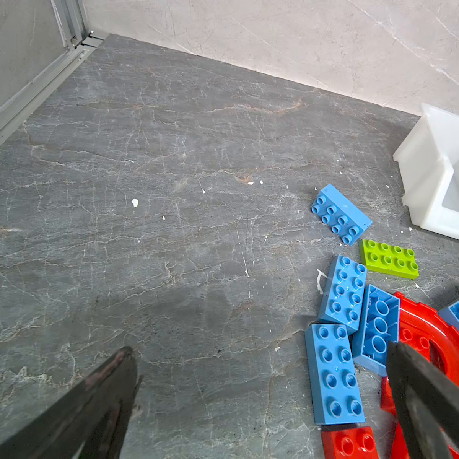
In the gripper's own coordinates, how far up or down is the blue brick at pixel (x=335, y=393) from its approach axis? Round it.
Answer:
4 inches down
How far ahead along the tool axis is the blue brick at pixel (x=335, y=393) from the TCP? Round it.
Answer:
2 inches
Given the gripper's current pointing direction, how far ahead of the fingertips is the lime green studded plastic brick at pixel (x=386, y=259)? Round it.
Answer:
7 inches
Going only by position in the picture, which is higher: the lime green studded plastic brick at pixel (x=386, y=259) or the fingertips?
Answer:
the lime green studded plastic brick at pixel (x=386, y=259)
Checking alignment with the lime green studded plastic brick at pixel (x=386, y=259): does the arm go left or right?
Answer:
right
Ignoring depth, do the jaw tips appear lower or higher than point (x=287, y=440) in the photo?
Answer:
higher
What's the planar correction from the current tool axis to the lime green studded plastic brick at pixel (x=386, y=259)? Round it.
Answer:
5 inches to the right and 3 inches down
